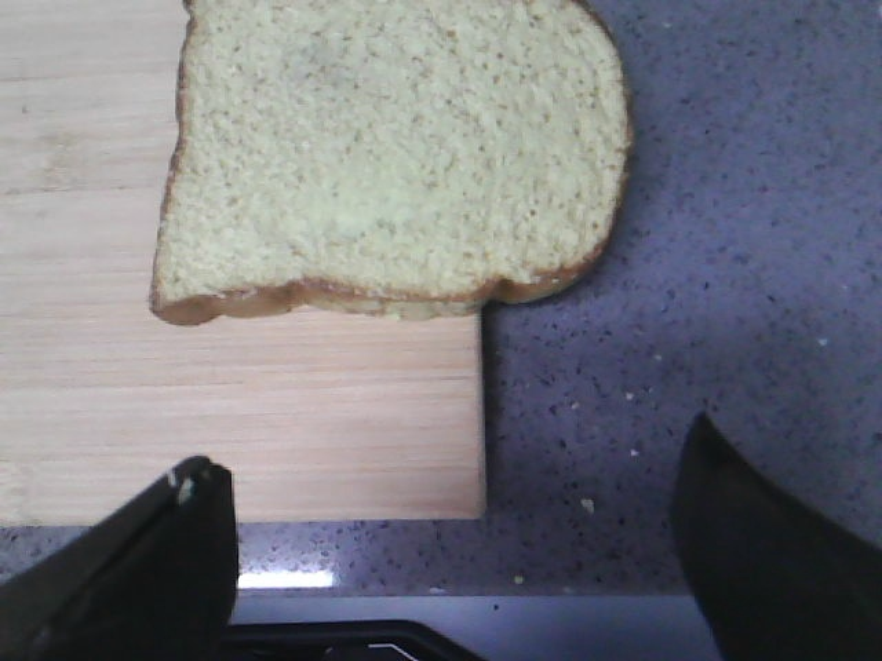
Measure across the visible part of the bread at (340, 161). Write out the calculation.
True span ≈ 13.8 cm
Edges: (172, 161), (624, 161)
Apparent span = 624 - 172 = 452 px
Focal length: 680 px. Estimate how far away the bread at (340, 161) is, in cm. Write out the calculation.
Depth = focal length · true span / apparent span = 680 · 13.8 / 452 = 20.8 cm
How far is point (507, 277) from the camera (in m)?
0.193
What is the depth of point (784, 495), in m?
0.094
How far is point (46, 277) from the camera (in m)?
0.225
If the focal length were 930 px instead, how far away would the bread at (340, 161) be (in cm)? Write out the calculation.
Depth = focal length · true span / apparent span = 930 · 13.8 / 452 = 28.4 cm
